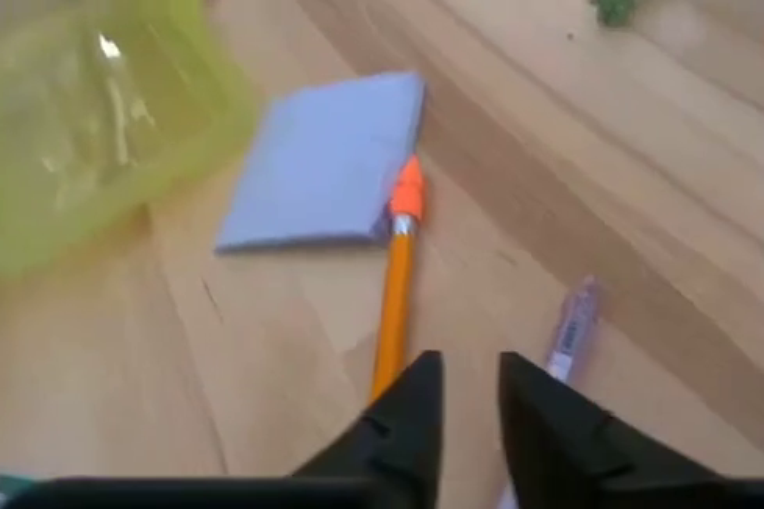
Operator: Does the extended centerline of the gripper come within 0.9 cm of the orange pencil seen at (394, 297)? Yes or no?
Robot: no
